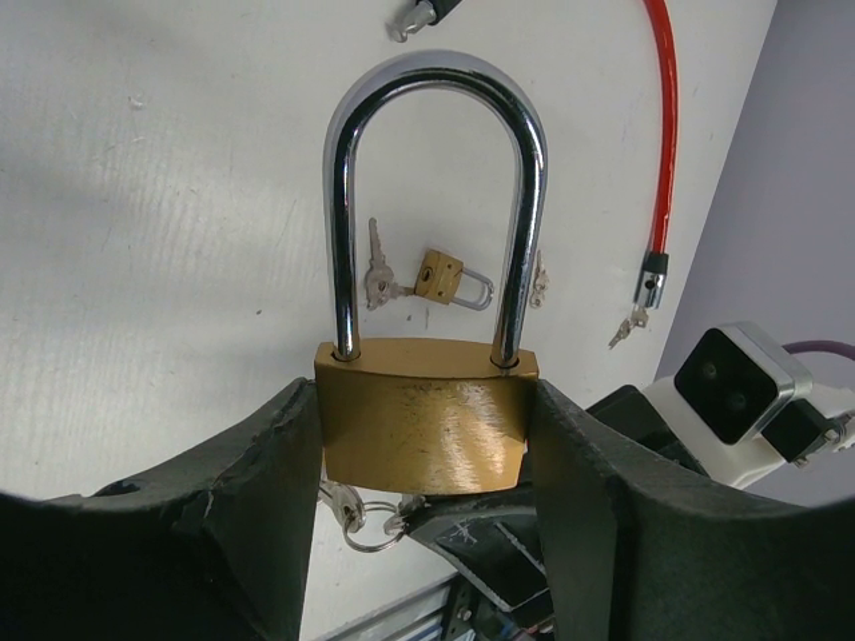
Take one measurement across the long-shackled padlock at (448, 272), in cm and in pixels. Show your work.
Actual span ~ 4.4 cm
Edge pixels: (331, 268), (530, 276)
Span in pixels = sqrt((530 - 331)**2 + (276 - 268)**2) = 199 px
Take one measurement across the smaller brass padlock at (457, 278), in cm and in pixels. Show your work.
Actual span ~ 2.7 cm
Edge pixels: (450, 302), (463, 261)
Span in pixels = sqrt((463 - 450)**2 + (302 - 261)**2) = 43 px
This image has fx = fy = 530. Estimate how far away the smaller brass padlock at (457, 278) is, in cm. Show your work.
Depth = focal length * actual span / span in pixels = 530 * 2.7 / 43 = 33.3 cm
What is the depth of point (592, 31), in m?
0.379
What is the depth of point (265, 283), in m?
0.251
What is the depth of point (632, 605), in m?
0.068
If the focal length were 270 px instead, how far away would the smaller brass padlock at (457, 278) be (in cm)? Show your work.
Depth = focal length * actual span / span in pixels = 270 * 2.7 / 43 = 17.0 cm
